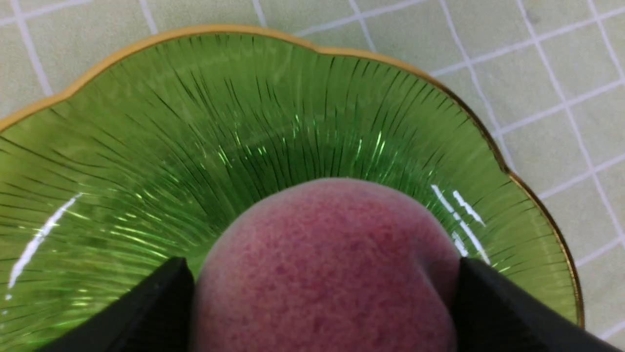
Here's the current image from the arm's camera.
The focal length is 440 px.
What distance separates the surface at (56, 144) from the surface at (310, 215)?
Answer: 4.1 in
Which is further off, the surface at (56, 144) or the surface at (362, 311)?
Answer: the surface at (56, 144)
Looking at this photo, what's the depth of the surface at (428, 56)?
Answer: 8.8 in
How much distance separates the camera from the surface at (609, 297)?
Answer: 9.0 in
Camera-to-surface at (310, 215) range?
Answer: 3.7 in
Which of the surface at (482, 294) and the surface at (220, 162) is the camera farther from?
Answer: the surface at (220, 162)
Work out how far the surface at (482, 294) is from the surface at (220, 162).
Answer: 4.6 in
